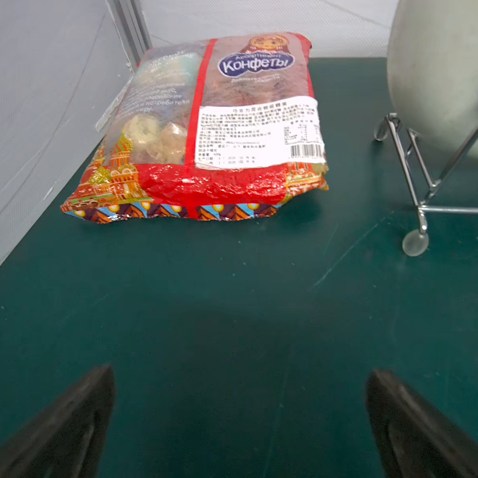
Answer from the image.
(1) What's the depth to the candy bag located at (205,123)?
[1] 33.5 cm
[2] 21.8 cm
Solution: 2
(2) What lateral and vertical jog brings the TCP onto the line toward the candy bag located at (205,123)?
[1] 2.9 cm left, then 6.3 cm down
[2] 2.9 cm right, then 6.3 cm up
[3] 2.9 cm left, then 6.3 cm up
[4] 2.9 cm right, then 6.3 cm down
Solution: 3
